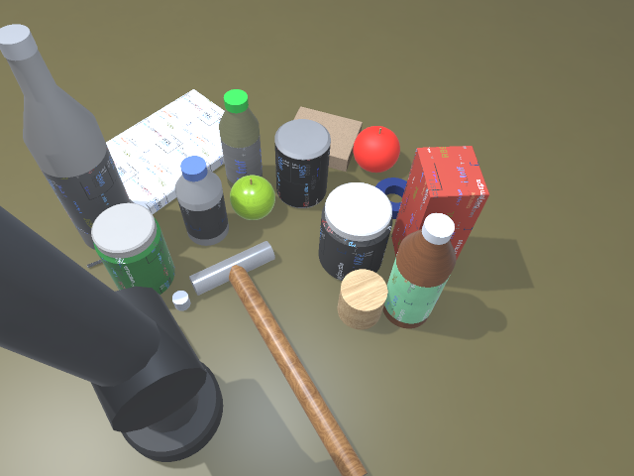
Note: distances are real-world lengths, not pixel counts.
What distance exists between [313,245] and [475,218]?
22.7cm

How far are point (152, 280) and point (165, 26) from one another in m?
0.587

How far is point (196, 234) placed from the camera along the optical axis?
674mm

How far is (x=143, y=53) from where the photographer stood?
0.922 meters

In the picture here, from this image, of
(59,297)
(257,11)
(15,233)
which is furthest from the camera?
(257,11)

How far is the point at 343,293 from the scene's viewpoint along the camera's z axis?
23.69 inches

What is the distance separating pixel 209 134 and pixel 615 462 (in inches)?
26.85

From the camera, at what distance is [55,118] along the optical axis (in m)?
0.512

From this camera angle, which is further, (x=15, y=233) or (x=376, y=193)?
(x=376, y=193)

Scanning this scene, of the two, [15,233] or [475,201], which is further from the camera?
[475,201]

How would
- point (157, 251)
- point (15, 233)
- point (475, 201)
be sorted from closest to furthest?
1. point (15, 233)
2. point (475, 201)
3. point (157, 251)

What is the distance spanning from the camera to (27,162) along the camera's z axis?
2.509ft

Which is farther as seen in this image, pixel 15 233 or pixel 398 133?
pixel 398 133

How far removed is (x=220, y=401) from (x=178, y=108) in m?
0.485

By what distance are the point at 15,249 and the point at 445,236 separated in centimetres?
37.1

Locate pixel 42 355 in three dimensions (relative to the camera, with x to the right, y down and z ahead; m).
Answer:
(-0.165, 0.071, 0.305)

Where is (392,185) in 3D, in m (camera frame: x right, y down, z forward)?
(0.111, -0.076, 0.744)

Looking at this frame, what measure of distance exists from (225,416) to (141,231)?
22.6 cm

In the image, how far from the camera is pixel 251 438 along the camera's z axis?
0.555 metres

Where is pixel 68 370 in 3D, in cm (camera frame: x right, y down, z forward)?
(-16.7, 8.9, 34.1)

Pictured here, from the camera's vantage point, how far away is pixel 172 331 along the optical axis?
16.71 inches

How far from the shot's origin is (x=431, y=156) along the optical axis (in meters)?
0.563

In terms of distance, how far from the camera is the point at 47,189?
73.7cm
